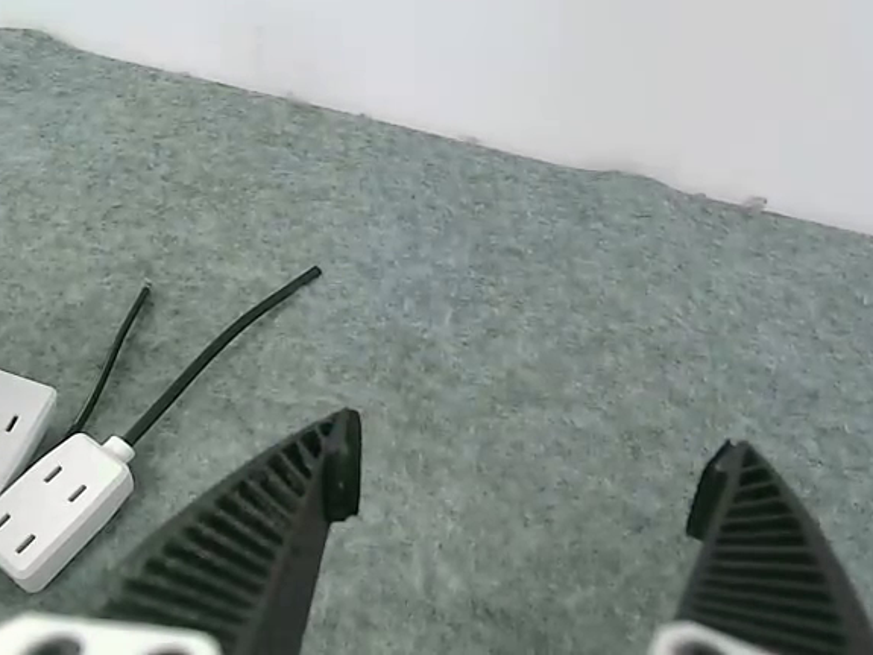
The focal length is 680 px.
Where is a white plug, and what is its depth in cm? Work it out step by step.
Pixel: (64, 499)
Edges: (28, 472), (93, 537)
Apparent size = sqrt((93 - 28)^2 + (537 - 472)^2) = 92 px
Real size: about 3.3 cm
Depth = focal length * real size / apparent size = 680 * 3.3 / 92 = 24.4 cm
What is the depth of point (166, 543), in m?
0.089
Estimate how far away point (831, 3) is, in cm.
36.9
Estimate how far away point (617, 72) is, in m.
0.418
